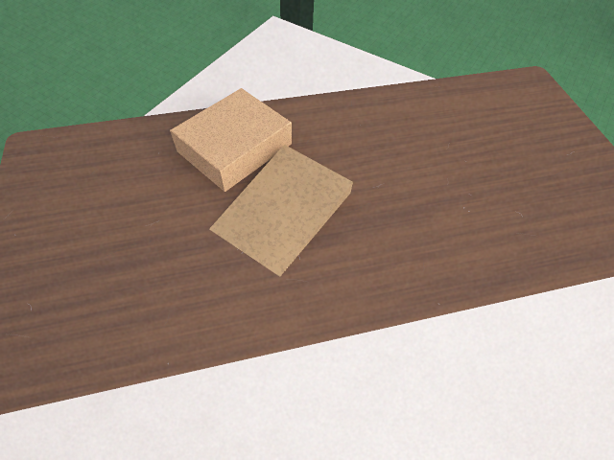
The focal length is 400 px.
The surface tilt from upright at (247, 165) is 0°.
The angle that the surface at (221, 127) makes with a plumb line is 90°.
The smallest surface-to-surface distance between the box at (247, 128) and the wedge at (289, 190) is 0.2 in.
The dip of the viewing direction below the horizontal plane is 57°.
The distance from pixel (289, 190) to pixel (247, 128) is 2.7 in.
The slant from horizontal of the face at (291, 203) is 8°.
